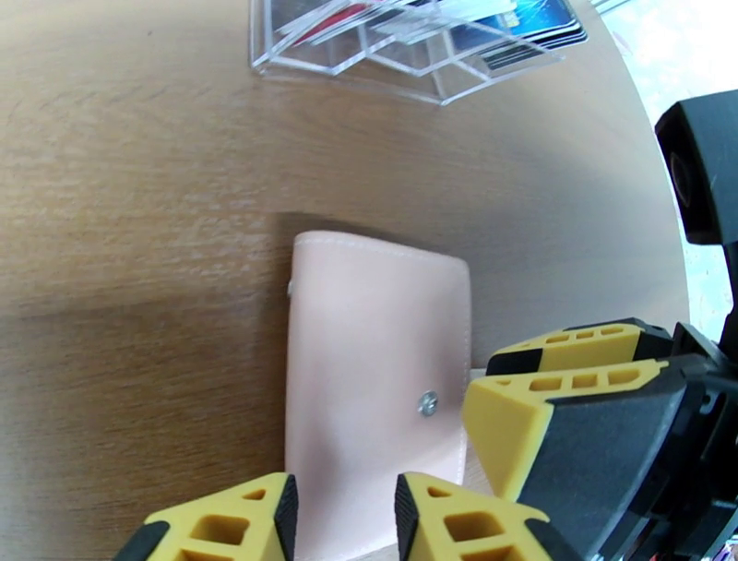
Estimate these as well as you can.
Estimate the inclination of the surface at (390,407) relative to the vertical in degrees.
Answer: 87 degrees
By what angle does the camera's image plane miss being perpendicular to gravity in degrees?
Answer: 32 degrees
